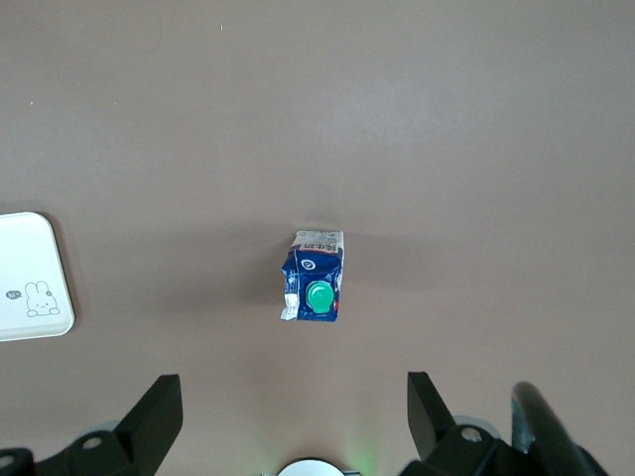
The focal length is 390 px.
Query: I want to know how far the spot at pixel (215, 104) is from the camera. A rough figure will do.
Result: The spot at pixel (215, 104) sits about 60 cm away.
Query: For this image, determine the depth of the spot at pixel (90, 147). A rough figure will do.
Result: I'd estimate 62 cm.
Query: How far from the camera would you say the spot at pixel (533, 291) is? A rough figure will do.
Result: Maybe 64 cm.
Query: Along the viewing direction, how far away is the spot at pixel (503, 348)? A rough figure will do.
Result: 66 cm from the camera.
Query: Find the distance between the spot at pixel (149, 162) and the camera. A rough figure will do.
Result: 62 cm, roughly.
